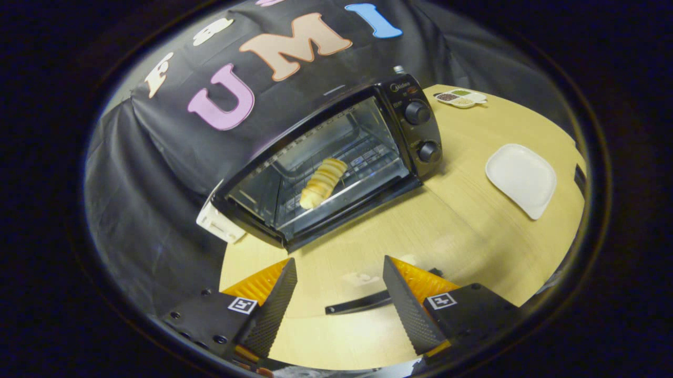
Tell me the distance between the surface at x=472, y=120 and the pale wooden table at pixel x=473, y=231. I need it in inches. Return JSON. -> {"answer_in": 13.8}
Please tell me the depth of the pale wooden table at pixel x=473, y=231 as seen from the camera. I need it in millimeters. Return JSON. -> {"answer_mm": 183}
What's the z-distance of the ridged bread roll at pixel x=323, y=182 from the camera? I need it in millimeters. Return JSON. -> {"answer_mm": 246}
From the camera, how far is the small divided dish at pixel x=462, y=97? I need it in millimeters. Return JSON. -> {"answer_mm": 369}
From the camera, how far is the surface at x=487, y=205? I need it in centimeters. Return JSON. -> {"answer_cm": 19.1}
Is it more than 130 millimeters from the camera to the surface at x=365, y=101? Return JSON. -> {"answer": true}
